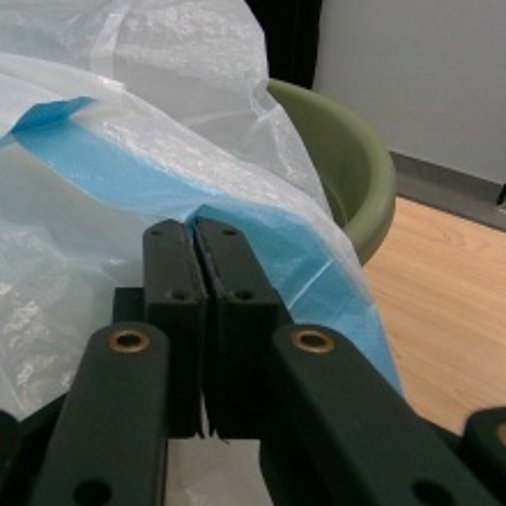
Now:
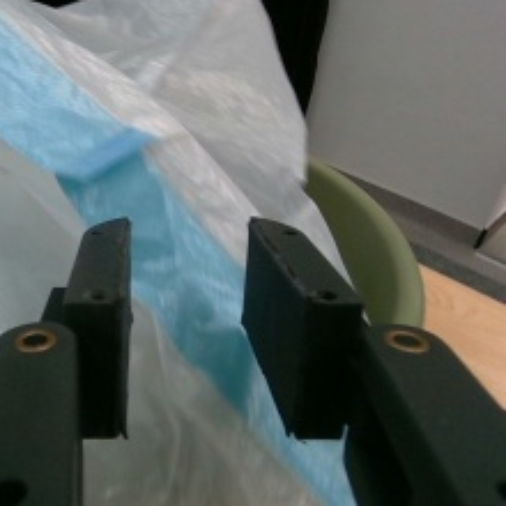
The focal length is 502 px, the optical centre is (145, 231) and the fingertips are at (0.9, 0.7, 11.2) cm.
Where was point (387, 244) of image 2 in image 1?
[362, 145]
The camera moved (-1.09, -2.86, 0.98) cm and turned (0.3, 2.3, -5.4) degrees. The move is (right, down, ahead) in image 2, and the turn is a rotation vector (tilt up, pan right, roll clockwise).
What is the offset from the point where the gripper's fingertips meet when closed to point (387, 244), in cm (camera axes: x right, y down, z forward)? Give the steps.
In image 1: (362, 145)
Lens distortion: small
With the camera's turn undone = (362, 145) rotated by (-0.3, -2.3, 5.4) degrees = (345, 169)
Disparity in y = 169 - 244 = -75 px
Pixels from centre = 169 - 231 = -62 px
Depth = (focal length * move down - pixels from centre * move ahead) / disparity = (502 * (-2.86) - (-62) * 0.98) / (-75) = (-1435.72 - (-60.76)) / (-75) = -1374.96 / (-75) = 18.3 cm
Right of the camera = (x - centre x) * depth / focal length = (387 - 145) * 18.3 / 502 = 8.8 cm
Down from the camera = (y - centre y) * depth / focal length = (244 - 231) * 18.3 / 502 = 0.5 cm
Offset = (right, down, depth) - fingertips = (8.8, 0.5, 18.3) - (0.9, 0.7, 11.2) = (7.9, -0.2, 7.1) cm
Between the fingers? no
